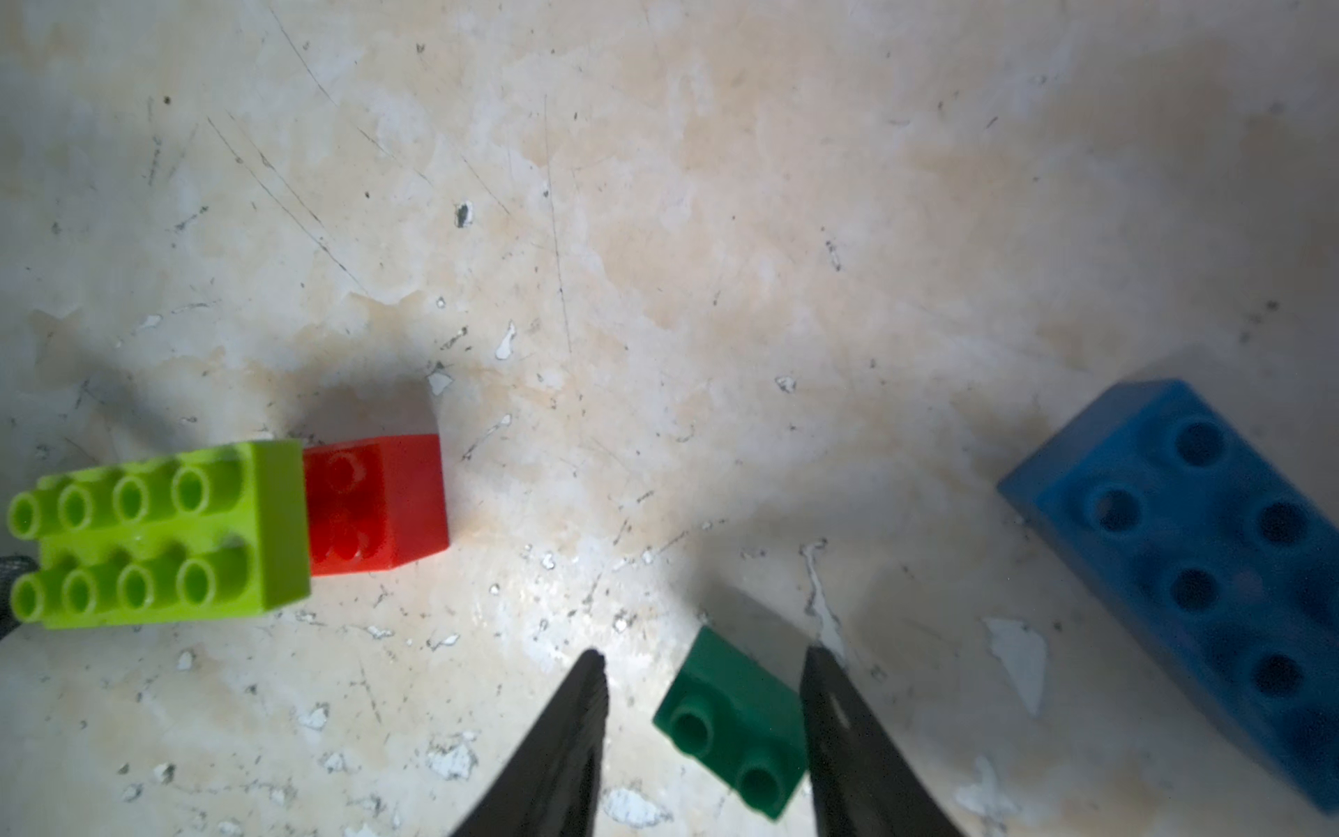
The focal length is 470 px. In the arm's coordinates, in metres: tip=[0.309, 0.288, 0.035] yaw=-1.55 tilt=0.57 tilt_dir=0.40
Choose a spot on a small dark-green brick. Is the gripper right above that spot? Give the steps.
Small dark-green brick: pixel (731, 733)
Spot straight below the gripper: (699, 661)
Gap right in the picture ≈ 0.007 m
Gap up in the picture ≈ -0.011 m
Picture right, in the arm's axes = (cos(yaw), sin(yaw)) = (cos(-1.55), sin(-1.55)) = (0.021, -1.000)
Picture up, in the arm's axes = (-sin(yaw), cos(yaw)) = (1.000, 0.021)
Move = gap right × picture right + gap up × picture up = 0.007 × (0.021, -1.000) + (-0.011) × (1.000, 0.021) = (-0.011, -0.007) m
Goal = tip + move = (0.309, 0.288) + (-0.011, -0.007) = (0.298, 0.281) m
Distance to move = √((-0.011)² + (-0.007)²) = 0.013 m
Lined up (within 0.02 m)? 0.013 < 0.02, so yes
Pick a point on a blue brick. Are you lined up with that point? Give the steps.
Blue brick: pixel (1195, 551)
Spot straight below the gripper: (699, 661)
Gap right in the picture ≈ 0.087 m
Gap up in the picture ≈ 0.027 m
Picture right, in the arm's axes = (cos(yaw), sin(yaw)) = (cos(-1.55), sin(-1.55)) = (0.021, -1.000)
Picture up, in the arm's axes = (-sin(yaw), cos(yaw)) = (1.000, 0.021)
Move = gap right × picture right + gap up × picture up = 0.087 × (0.021, -1.000) + 0.027 × (1.000, 0.021) = (0.029, -0.086) m
Goal = tip + move = (0.309, 0.288) + (0.029, -0.086) = (0.338, 0.202) m
Distance to move = √(0.029² + (-0.086)²) = 0.091 m
Lined up (within 0.02 m)? 0.091 ≥ 0.02, so no
